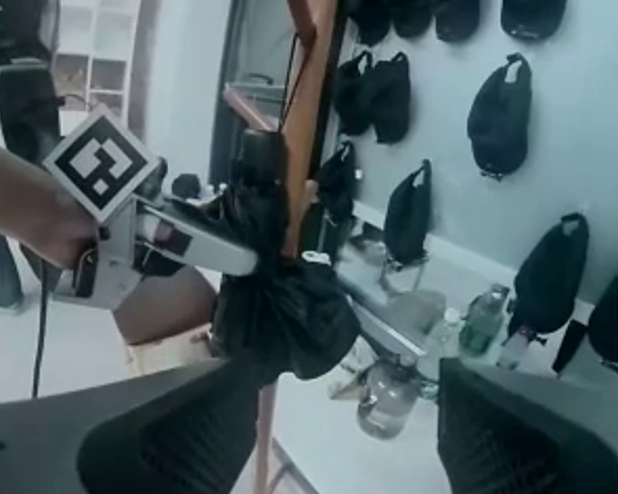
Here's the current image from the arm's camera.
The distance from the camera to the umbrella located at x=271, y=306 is 0.31 m.
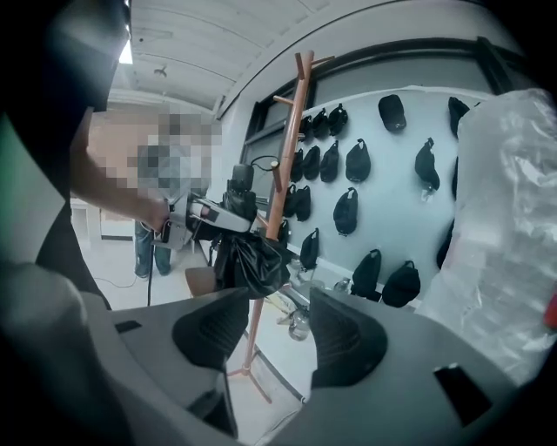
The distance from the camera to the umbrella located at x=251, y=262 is 0.22 m.
